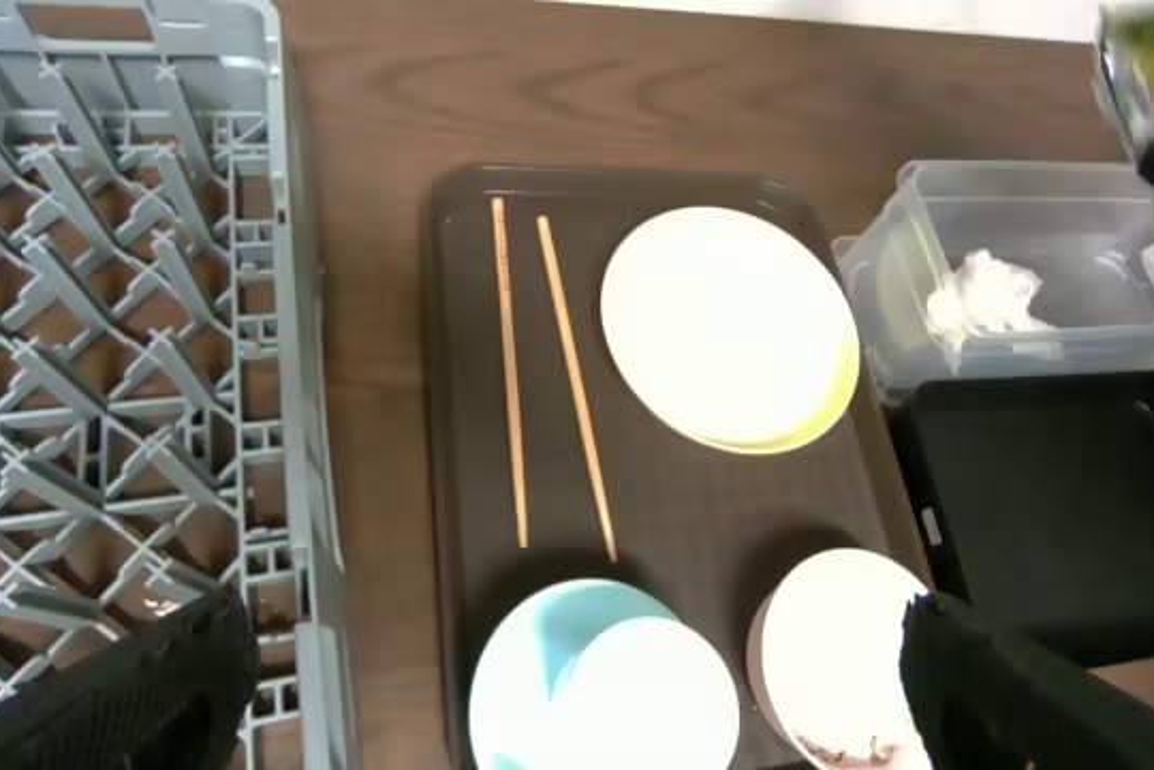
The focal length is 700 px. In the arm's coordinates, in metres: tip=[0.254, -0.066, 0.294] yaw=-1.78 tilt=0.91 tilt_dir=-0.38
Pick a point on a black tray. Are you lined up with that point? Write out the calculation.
Black tray: at (723, 516)
Where the gripper would land if lowered vertically: (441, 688)
Error right in the picture: about 0.164 m
Error up in the picture: about 0.100 m
Picture right, in the arm's axes = (cos(yaw), sin(yaw)) = (cos(-1.78), sin(-1.78)) = (-0.208, -0.978)
Picture up, in the arm's axes = (-sin(yaw), cos(yaw)) = (0.978, -0.208)
Move = error right * picture right + error up * picture up = 0.164 * (-0.208, -0.978) + 0.100 * (0.978, -0.208) = (0.064, -0.181) m
Goal = tip + move = (0.254, -0.066) + (0.064, -0.181) = (0.318, -0.247) m
Distance to move = sqrt(0.064^2 + (-0.181)^2) = 0.192 m
Lined up (within 0.02 m)? 0.192 >= 0.02, so no
